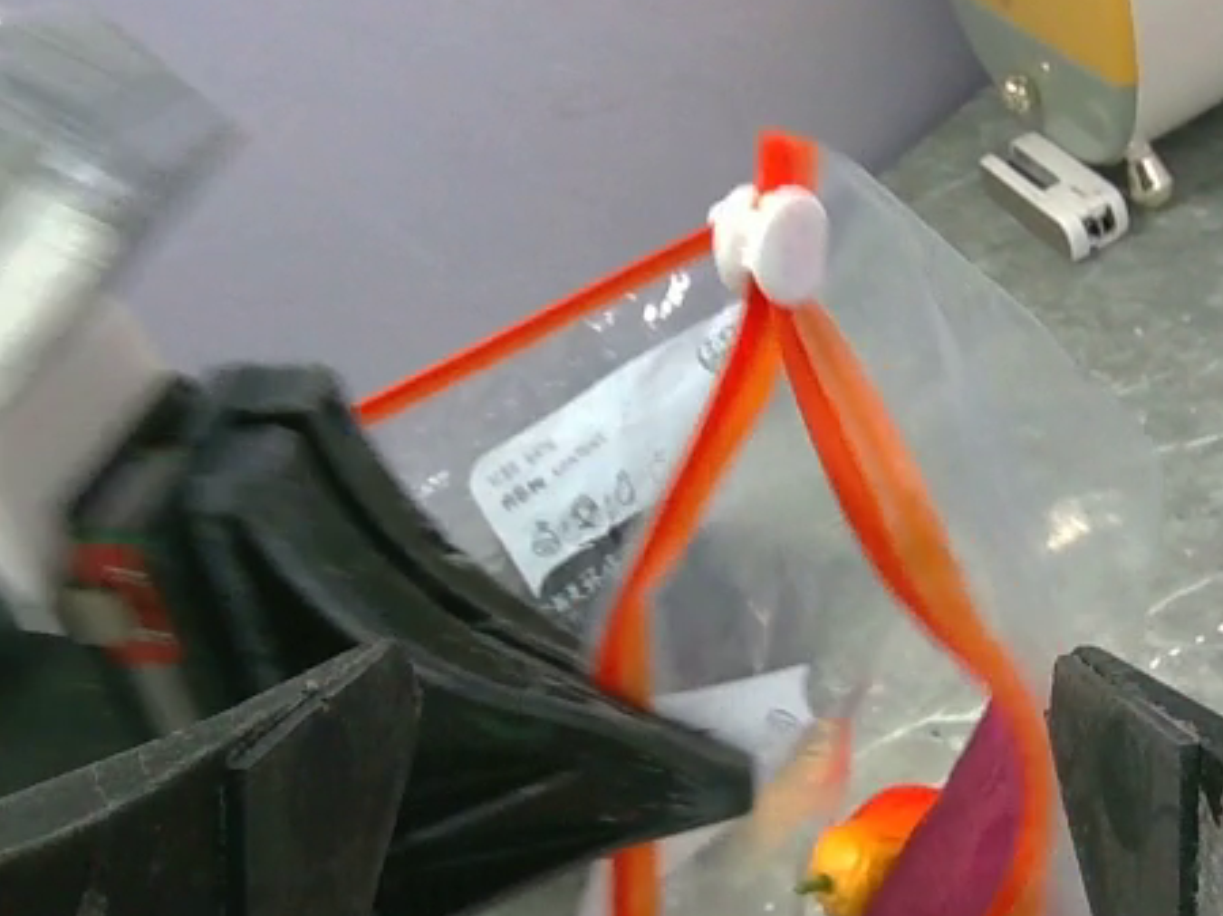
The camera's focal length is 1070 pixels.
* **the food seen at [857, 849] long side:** 47 millimetres
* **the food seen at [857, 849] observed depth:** 333 millimetres
